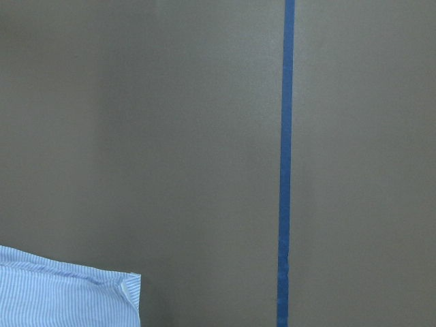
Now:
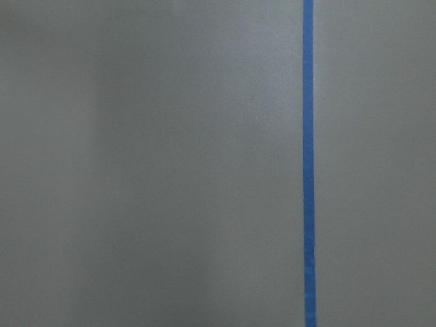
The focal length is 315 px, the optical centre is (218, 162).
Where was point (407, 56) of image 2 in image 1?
[386, 64]
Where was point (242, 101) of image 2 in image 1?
[221, 106]
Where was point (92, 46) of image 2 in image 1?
[74, 48]
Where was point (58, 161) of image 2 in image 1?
[37, 162]
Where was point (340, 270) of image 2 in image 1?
[313, 275]
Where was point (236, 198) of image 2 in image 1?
[213, 202]
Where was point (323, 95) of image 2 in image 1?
[302, 101]
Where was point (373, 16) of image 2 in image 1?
[354, 24]
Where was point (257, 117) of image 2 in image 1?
[235, 122]
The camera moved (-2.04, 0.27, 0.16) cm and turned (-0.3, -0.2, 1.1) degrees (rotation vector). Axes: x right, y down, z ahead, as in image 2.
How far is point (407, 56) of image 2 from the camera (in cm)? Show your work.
Same point in image 1: (386, 64)
Lens distortion: small
Corrected for the turn = (386, 64) rotated by (0.3, 0.2, -1.1) degrees = (386, 59)
Parallax in x = 386 - 407 = -21 px
Pixels from centre = 386 - 218 = 168 px
Depth = (focal length * move right - pixels from centre * move ahead) / parallax = (315 * (-2.04) - 168 * 0.16) / (-21) = (-642.6 - 26.88) / (-21) = -669.48 / (-21) = 31.9 cm
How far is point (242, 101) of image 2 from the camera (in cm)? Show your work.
Same point in image 1: (221, 106)
Lens distortion: small
Corrected for the turn = (221, 106) rotated by (0.3, 0.2, -1.1) degrees = (221, 104)
Parallax in x = 221 - 242 = -21 px
Pixels from centre = 221 - 218 = 3 px
Depth = (focal length * move right - pixels from centre * move ahead) / parallax = (315 * (-2.04) - 3 * 0.16) / (-21) = (-642.6 - 0.48) / (-21) = -643.08 / (-21) = 30.6 cm
